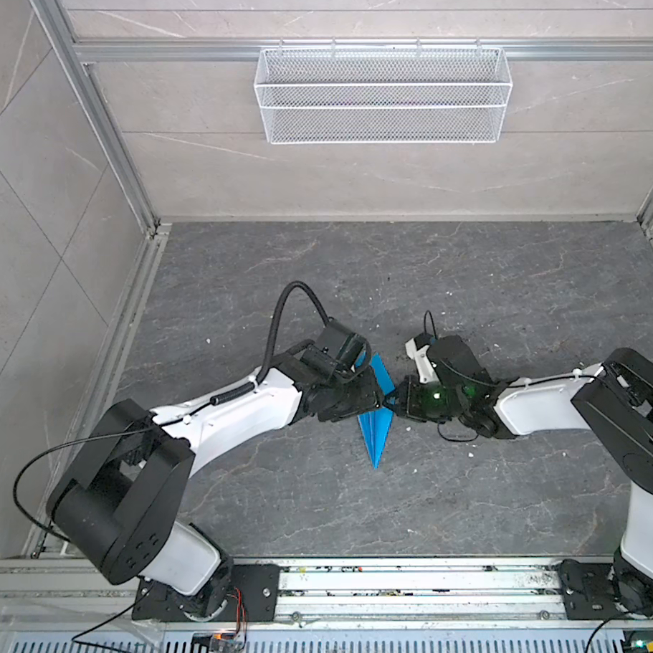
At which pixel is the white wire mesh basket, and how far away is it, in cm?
(327, 102), 103.0 cm
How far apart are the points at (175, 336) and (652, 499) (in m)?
0.849
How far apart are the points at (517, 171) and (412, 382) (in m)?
0.582
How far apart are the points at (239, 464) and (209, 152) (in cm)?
64.7
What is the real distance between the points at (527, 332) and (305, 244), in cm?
52.0
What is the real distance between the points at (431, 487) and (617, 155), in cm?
80.2
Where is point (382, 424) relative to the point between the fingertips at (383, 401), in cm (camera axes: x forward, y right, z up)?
-2.6, -0.3, -3.3
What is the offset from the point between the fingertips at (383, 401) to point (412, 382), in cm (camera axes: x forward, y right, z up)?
-8.4, 4.5, 5.3
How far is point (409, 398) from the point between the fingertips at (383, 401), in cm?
11.1
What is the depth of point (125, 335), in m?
1.057
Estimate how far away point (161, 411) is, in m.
0.494
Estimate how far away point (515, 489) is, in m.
0.846
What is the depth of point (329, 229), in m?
1.221
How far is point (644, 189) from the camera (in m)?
1.223
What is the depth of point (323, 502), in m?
0.833
